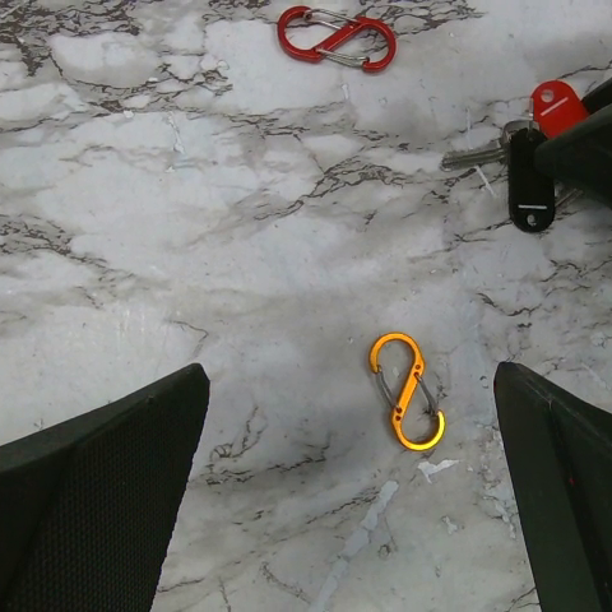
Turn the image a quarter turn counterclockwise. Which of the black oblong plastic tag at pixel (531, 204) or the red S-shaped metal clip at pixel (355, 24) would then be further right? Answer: The black oblong plastic tag.
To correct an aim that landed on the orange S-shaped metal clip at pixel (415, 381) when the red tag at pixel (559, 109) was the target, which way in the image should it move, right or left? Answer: Right.
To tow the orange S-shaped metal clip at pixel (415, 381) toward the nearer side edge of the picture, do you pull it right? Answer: Yes.
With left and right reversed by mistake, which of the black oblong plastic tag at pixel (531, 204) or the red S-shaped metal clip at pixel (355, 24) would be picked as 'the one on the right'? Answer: The red S-shaped metal clip.
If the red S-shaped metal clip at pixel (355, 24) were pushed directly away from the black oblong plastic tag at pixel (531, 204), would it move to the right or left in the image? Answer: Left.
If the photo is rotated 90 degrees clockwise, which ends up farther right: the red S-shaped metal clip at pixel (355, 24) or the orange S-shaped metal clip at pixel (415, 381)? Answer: The red S-shaped metal clip.
